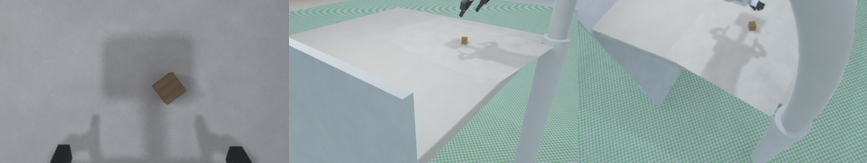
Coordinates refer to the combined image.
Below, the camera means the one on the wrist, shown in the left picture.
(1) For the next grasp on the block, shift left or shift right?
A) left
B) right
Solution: B
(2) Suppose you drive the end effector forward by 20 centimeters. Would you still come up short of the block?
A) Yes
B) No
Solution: B
